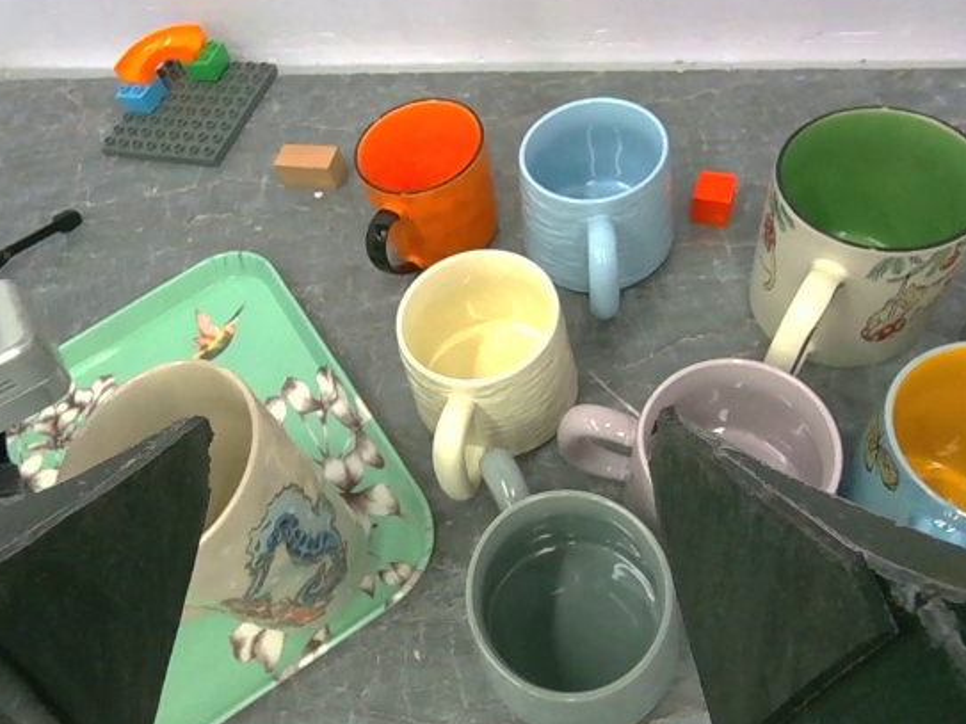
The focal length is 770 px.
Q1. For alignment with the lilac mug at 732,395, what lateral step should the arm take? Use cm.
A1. Right by 15.1 centimetres.

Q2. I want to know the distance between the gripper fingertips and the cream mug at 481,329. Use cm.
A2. 35.1 centimetres.

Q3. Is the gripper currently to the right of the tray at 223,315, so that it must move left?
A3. Yes.

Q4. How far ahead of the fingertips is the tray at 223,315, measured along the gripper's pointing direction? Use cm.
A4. 29.4 centimetres.

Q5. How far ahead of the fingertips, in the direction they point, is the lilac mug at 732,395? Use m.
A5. 0.145 metres.

